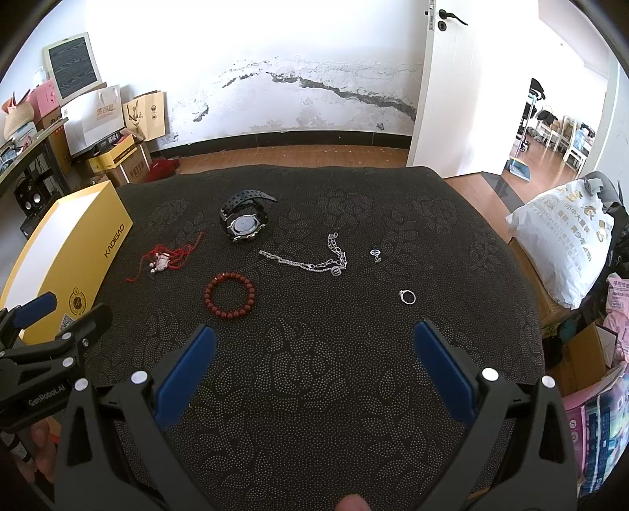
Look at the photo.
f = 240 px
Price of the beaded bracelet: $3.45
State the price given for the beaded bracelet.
The beaded bracelet costs $3.45.

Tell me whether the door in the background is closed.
No, it's open.

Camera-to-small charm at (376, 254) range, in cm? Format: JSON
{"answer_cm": 31.9}

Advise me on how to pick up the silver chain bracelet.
Pinch one end gently and lift slowly.

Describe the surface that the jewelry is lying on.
The jewelry is on a dark, patterned cloth with a leafy floral design.

